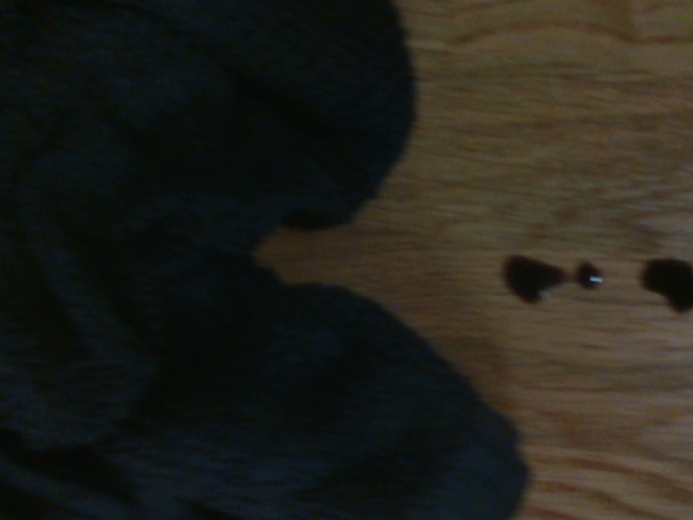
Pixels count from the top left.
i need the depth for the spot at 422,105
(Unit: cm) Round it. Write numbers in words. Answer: twenty-seven centimetres
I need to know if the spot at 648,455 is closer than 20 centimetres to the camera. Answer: no
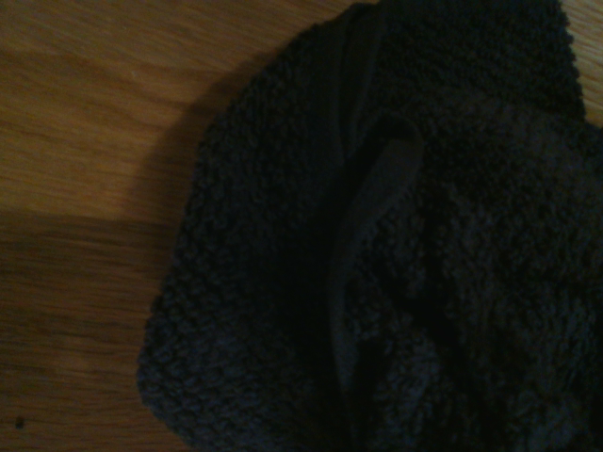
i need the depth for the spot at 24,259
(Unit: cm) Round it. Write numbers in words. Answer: seventeen centimetres
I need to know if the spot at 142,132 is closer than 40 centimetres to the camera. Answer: yes
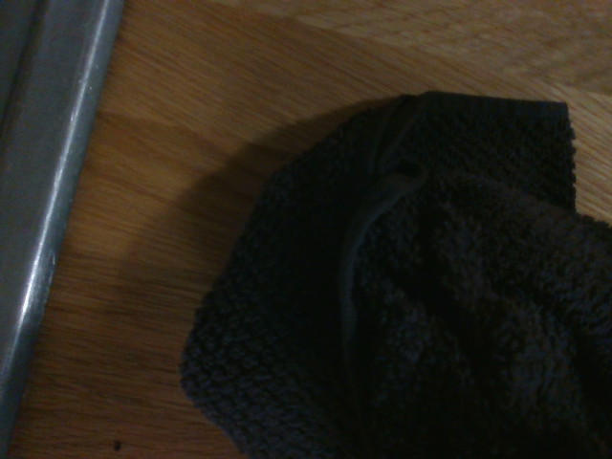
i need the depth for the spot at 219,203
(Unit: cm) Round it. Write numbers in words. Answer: twenty centimetres
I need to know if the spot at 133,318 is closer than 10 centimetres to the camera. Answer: no
